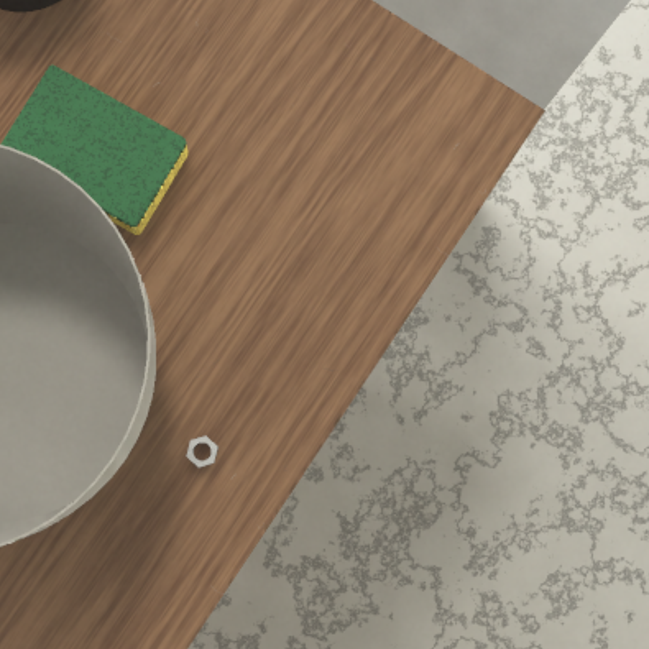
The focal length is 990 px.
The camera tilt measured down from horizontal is 80°.
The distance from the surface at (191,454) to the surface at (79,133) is 23 centimeters.
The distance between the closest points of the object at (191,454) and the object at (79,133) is 15 centimeters.
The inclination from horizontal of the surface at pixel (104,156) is 0°.
